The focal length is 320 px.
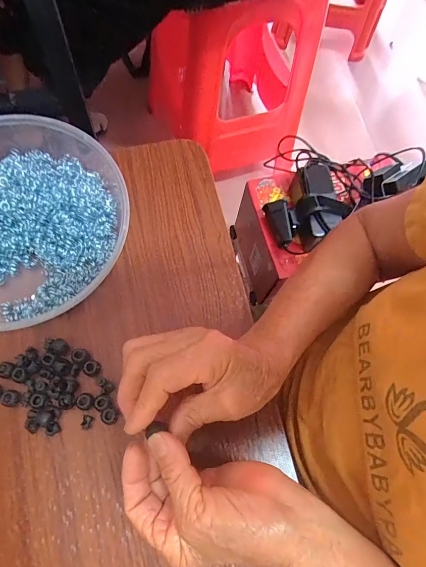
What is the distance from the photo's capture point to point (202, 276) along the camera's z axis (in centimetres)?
34.5

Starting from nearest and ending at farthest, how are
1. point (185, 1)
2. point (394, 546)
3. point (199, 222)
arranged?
point (394, 546)
point (199, 222)
point (185, 1)

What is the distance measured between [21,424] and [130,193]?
0.27m

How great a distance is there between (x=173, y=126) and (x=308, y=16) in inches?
17.43

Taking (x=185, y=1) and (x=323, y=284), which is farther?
(x=185, y=1)

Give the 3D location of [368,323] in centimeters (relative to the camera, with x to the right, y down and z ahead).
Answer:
(12.3, 3.6, 26.8)

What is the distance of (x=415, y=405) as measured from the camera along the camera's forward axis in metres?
0.21

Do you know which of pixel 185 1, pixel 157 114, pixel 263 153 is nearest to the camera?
pixel 185 1

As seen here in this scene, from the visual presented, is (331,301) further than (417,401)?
Yes

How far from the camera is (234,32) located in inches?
28.90

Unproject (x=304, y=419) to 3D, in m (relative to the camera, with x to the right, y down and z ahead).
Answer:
(0.089, 0.137, 0.309)

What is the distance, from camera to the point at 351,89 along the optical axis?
1362 mm

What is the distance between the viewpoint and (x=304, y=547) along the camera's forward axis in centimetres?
17.0

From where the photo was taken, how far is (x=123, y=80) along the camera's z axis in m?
1.10

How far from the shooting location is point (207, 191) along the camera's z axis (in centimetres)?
38.8

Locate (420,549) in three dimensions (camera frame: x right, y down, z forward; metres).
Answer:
(0.131, 0.170, 0.190)

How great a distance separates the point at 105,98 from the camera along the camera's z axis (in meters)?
1.10

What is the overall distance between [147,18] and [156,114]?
1.480 feet

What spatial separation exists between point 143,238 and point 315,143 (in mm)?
1196

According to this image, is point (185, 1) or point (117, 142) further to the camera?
point (117, 142)

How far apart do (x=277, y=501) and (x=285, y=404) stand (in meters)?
0.15

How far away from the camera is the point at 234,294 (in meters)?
0.34

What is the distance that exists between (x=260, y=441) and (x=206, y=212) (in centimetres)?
24.6
